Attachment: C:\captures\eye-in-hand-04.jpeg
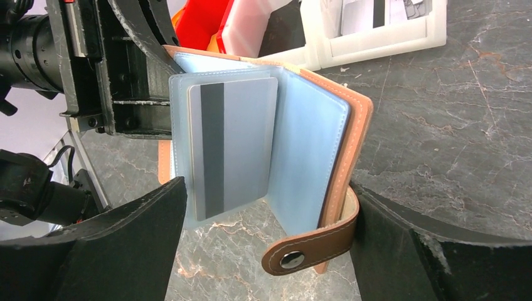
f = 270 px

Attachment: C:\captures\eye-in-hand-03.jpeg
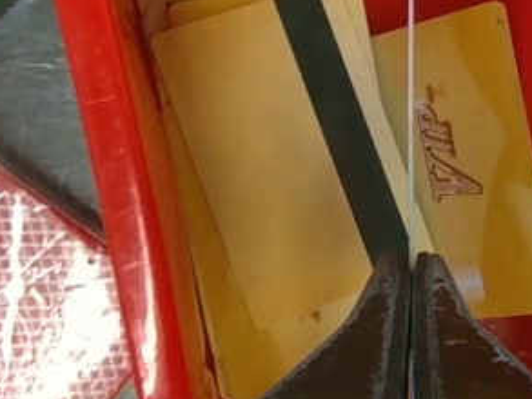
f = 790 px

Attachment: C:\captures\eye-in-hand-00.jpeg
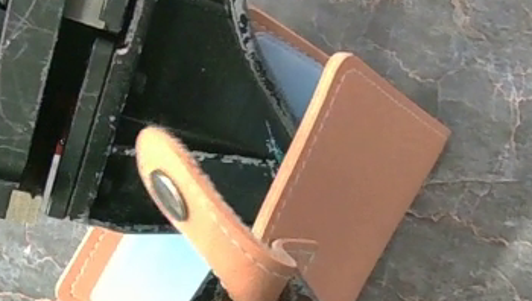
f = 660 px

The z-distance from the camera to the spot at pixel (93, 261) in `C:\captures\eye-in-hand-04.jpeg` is 6.8cm.
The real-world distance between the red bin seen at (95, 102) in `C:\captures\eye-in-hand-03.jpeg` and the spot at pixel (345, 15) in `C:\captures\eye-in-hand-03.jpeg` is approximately 8.6cm.
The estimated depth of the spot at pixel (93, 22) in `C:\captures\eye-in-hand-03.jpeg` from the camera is 15.6cm.
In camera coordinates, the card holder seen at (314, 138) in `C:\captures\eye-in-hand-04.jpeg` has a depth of 12.6cm.
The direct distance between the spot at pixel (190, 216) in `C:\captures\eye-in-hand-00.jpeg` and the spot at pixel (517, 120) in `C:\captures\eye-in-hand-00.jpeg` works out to 11.3cm.
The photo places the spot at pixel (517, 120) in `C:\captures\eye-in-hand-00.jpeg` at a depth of 19.1cm.
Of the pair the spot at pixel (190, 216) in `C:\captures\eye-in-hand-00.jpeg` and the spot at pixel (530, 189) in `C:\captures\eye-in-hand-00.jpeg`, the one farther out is the spot at pixel (530, 189) in `C:\captures\eye-in-hand-00.jpeg`.
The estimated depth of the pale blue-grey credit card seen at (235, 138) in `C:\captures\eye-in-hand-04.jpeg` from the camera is 14.7cm.
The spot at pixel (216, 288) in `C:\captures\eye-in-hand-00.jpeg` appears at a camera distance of 12.4cm.
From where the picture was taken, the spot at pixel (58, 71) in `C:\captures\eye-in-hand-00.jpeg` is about 14.5cm away.
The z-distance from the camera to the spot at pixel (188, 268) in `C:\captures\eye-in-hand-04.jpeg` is 30.7cm.
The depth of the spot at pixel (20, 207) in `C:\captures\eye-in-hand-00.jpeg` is 14.4cm.
